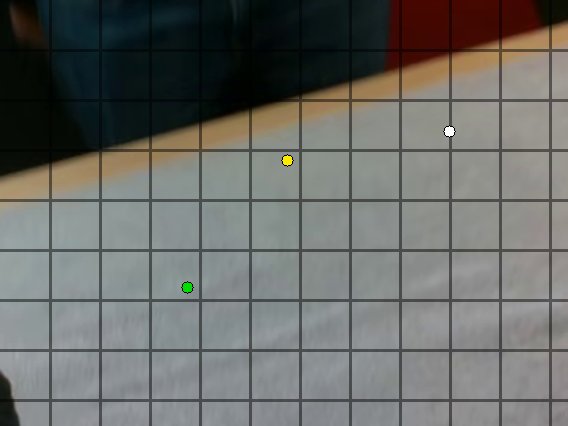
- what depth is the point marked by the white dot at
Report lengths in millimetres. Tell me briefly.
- Roughly 592 millimetres.
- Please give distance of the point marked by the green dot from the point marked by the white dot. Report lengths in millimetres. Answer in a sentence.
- That's roughly 239 millimetres.
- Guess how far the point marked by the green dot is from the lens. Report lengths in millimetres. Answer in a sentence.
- The depth is 497 millimetres.
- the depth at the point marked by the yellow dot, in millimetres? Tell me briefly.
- About 594 millimetres from the camera.
